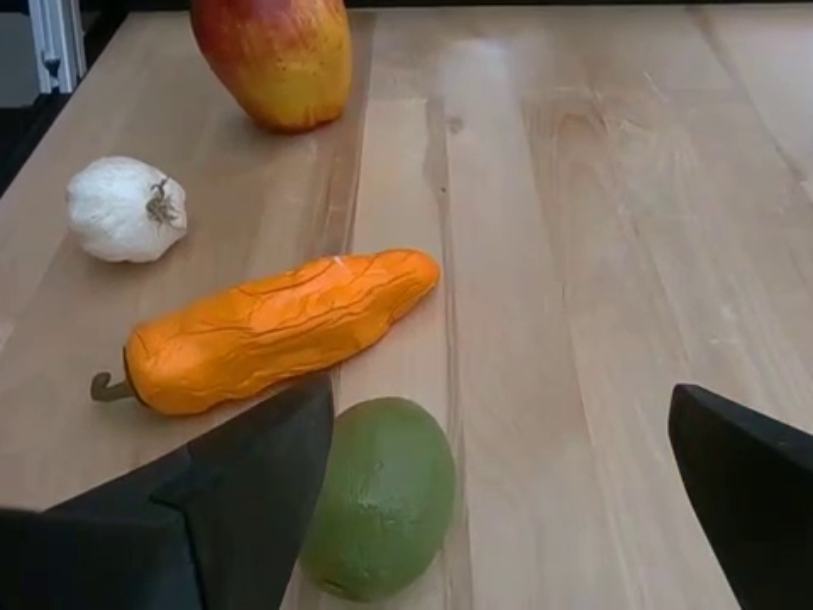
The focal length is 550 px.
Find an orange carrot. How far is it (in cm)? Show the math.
Pixel: (266, 332)
Edge pixels: (131, 383), (439, 269)
Span in pixels = sqrt((439 - 131)**2 + (383 - 269)**2) = 328 px
Physical span ~ 12.1 cm
Depth = focal length * physical span / span in pixels = 550 * 12.1 / 328 = 20.3 cm
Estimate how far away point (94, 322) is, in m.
0.230
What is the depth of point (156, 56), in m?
0.362
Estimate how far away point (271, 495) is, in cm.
7.7
